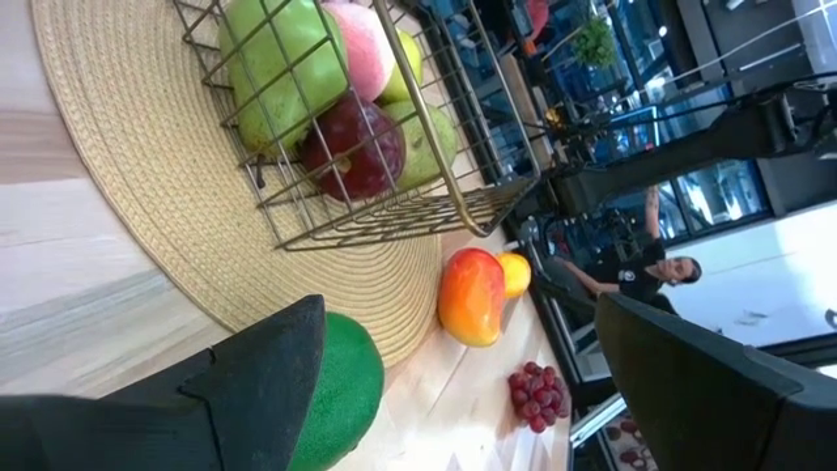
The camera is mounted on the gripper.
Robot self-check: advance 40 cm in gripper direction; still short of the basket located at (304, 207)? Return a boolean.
False
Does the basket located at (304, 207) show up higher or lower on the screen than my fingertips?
In the picture, the basket located at (304, 207) appears higher than the fingertips.
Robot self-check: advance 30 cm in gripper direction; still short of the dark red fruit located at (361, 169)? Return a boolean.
False
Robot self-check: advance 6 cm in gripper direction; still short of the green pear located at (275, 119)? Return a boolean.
True
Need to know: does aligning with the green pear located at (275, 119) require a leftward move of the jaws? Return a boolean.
True
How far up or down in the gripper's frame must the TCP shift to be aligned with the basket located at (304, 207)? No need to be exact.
It's 2 cm down in the gripper's frame.
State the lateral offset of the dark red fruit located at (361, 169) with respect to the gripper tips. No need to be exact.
That's 5 cm to the left.
